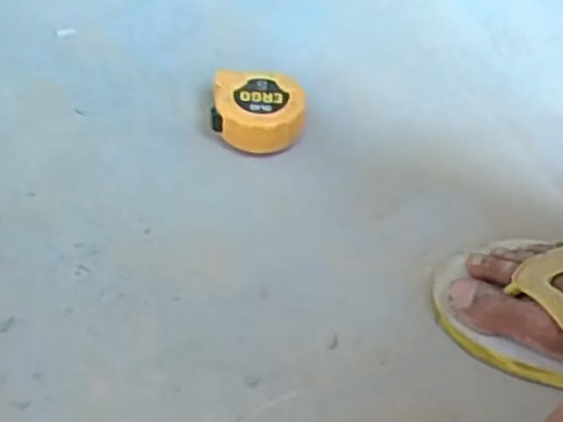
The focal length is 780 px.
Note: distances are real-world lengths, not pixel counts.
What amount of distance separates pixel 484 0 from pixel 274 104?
26.0cm

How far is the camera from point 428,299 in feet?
1.605

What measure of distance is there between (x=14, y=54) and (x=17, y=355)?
26.5cm

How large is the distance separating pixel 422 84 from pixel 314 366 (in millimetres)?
265

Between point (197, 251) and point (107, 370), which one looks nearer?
point (107, 370)

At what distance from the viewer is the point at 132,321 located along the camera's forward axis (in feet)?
1.583

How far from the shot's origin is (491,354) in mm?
461

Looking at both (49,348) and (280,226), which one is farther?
(280,226)

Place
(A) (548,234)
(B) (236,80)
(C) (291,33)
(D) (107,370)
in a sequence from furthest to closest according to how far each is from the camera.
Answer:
(C) (291,33)
(B) (236,80)
(A) (548,234)
(D) (107,370)

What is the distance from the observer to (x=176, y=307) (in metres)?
0.491

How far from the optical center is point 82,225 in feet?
1.734

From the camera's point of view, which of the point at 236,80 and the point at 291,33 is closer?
the point at 236,80

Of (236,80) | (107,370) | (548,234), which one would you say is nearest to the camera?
(107,370)

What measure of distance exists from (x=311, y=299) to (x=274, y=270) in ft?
0.106

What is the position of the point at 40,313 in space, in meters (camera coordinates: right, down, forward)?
(-0.149, 0.063, 0.487)

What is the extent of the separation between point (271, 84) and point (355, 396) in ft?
0.778

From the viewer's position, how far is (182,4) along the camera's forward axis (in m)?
0.678

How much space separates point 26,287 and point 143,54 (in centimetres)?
22.7

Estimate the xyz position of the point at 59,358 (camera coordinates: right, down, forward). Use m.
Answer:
(-0.132, 0.088, 0.469)

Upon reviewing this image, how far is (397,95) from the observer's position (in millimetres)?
610

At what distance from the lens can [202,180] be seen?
55.6 centimetres

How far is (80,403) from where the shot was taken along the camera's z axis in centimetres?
44.9

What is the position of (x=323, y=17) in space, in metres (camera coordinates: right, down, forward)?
(0.036, -0.166, 0.665)
